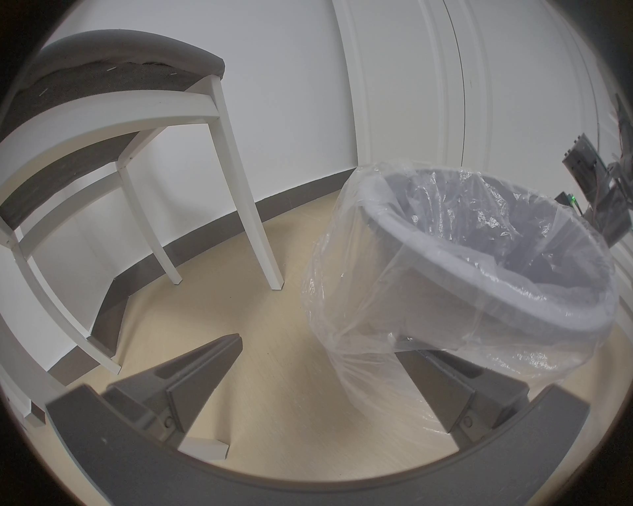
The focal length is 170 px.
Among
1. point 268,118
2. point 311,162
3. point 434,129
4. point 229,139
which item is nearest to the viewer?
point 229,139

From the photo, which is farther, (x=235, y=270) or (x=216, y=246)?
(x=216, y=246)

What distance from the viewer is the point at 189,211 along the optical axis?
0.510 m

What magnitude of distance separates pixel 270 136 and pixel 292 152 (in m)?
0.118

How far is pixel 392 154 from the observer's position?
20.18 inches

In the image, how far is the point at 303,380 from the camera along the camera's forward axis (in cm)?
21.7

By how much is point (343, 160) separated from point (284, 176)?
1.209ft

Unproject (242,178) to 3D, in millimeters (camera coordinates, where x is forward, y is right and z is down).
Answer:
(248, -120, -121)

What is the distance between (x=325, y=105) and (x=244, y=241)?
2.382 ft

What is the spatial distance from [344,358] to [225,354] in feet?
0.702

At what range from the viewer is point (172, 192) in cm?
44.7

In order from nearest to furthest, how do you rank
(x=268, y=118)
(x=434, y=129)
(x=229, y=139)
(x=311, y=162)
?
(x=229, y=139) < (x=434, y=129) < (x=268, y=118) < (x=311, y=162)

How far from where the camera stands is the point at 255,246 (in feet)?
1.026

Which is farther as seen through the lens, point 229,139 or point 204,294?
point 204,294

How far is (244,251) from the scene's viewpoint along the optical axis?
542mm

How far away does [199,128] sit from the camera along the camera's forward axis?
41.6cm

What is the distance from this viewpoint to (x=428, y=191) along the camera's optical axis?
0.583 ft

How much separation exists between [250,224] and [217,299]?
0.763 feet

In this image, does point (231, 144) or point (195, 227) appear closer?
point (231, 144)

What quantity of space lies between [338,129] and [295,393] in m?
1.001

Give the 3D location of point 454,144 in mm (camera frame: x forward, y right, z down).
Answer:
(341, 388, -304)

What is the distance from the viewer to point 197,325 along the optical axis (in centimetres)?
32.0

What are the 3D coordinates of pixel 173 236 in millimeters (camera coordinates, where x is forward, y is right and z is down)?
(500, -517, -60)
